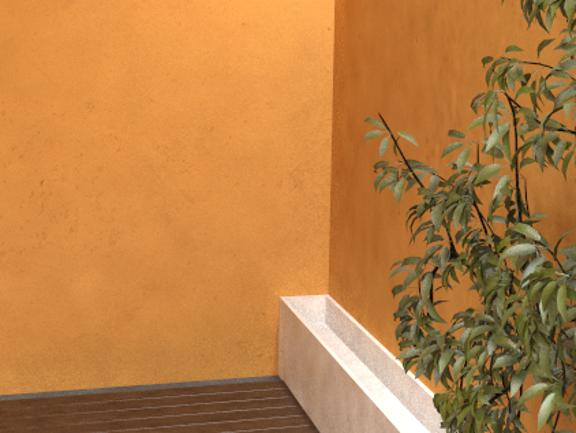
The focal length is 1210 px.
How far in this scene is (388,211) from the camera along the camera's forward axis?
5.17 metres

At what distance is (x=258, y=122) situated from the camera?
6.02 meters

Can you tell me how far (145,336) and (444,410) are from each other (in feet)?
10.2

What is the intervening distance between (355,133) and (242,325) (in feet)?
3.89

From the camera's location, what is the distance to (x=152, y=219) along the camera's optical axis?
19.6 ft

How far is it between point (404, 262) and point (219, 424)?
2345 mm

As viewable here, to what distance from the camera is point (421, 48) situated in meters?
4.69

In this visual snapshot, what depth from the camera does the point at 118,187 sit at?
19.4ft

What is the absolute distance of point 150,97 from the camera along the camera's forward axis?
5889 millimetres

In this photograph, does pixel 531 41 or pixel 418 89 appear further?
pixel 418 89

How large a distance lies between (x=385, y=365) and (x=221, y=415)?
0.86 m

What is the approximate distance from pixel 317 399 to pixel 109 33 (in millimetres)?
1960

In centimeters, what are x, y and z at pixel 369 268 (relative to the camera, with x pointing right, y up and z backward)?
(37, -23, -549)

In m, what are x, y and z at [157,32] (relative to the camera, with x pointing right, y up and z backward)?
(-0.62, 0.88, -5.84)

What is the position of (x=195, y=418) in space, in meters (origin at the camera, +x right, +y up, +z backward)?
(-0.40, -0.89, -5.59)

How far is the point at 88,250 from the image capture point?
5951mm

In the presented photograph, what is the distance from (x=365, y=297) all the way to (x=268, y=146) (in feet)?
3.19

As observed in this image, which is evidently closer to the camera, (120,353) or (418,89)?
(418,89)

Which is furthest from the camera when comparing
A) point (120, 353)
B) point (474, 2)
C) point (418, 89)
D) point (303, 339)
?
point (120, 353)

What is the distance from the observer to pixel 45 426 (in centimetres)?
550

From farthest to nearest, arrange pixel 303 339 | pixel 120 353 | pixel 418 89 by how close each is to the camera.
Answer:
1. pixel 120 353
2. pixel 303 339
3. pixel 418 89

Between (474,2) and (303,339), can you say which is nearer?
(474,2)

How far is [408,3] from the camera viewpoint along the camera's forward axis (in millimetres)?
4822
